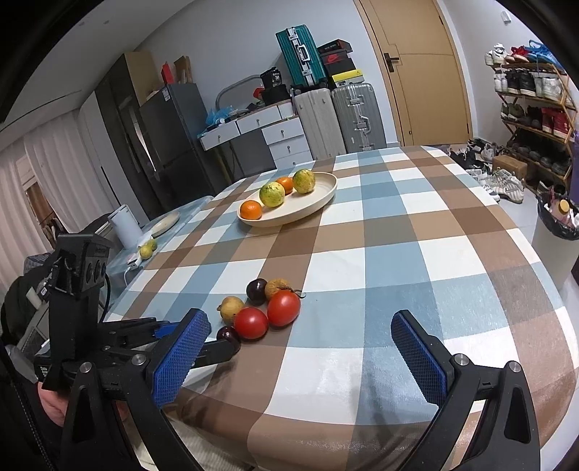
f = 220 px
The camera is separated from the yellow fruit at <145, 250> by 70.8 cm.
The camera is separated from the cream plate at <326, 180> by 43.6 cm.
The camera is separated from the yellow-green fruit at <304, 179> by 41.1 cm.
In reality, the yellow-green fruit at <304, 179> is 4.3 cm wide.
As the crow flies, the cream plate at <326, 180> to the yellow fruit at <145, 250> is 72.0 cm.
